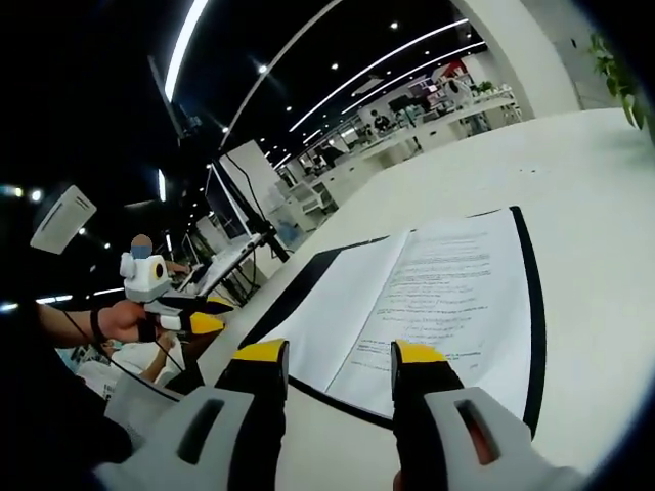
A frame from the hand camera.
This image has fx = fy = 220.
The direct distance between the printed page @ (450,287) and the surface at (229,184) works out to 28.2 inches.
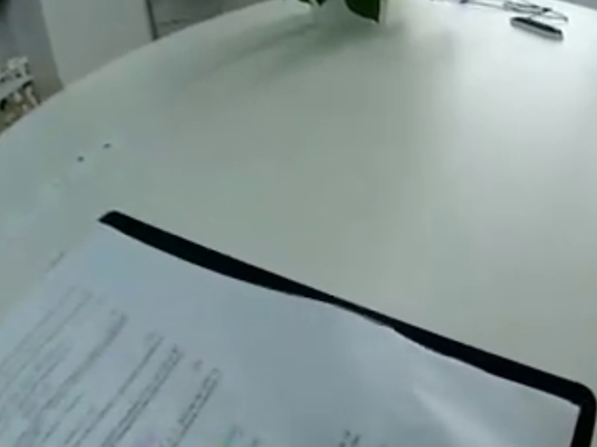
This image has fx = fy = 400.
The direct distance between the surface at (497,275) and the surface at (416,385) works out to 3.1 inches.
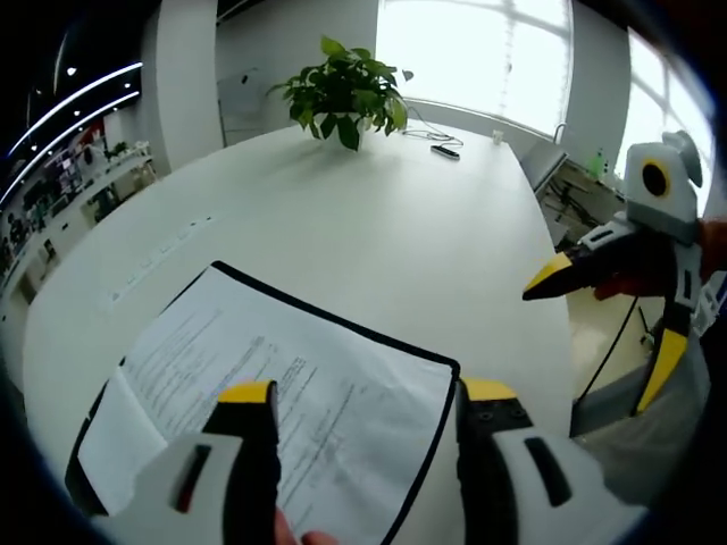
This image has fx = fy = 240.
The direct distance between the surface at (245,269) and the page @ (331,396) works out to 7.6 inches.
